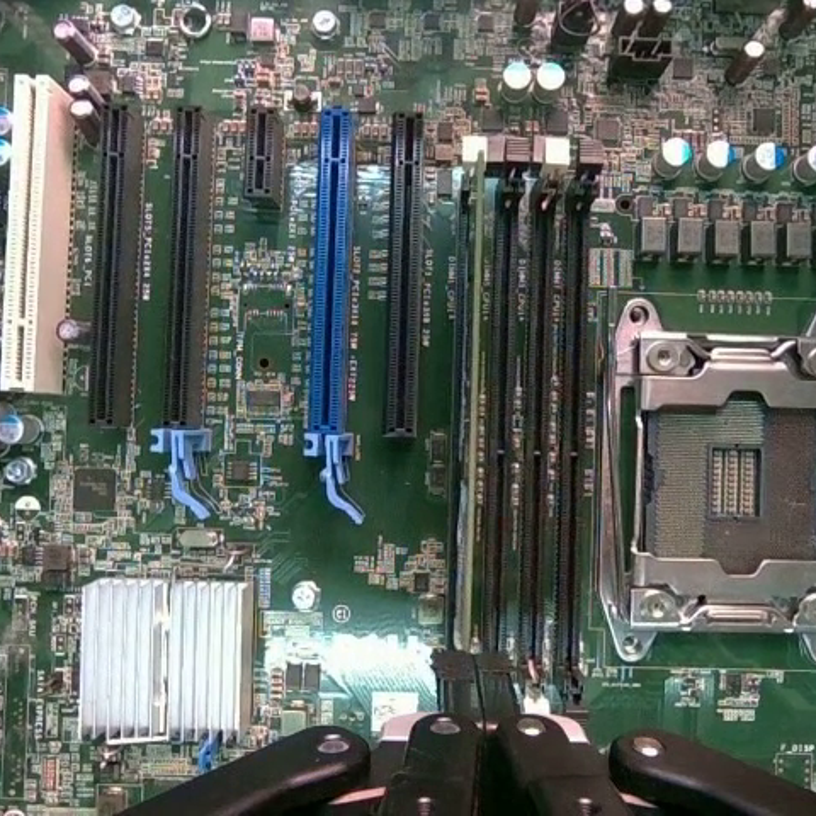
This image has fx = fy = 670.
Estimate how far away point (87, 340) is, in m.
0.191
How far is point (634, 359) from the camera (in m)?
0.192
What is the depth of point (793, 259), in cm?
18.9
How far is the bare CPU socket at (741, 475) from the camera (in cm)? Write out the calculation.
True size ≈ 8.4 cm
Opposite edges: (739, 631), (744, 336)
Size in pixels = √((744 − 739)² + (631 − 336)²) = 295 px
Distance = focal length × true size ÷ size in pixels = 670 × 8.4 ÷ 295 = 19.1 cm
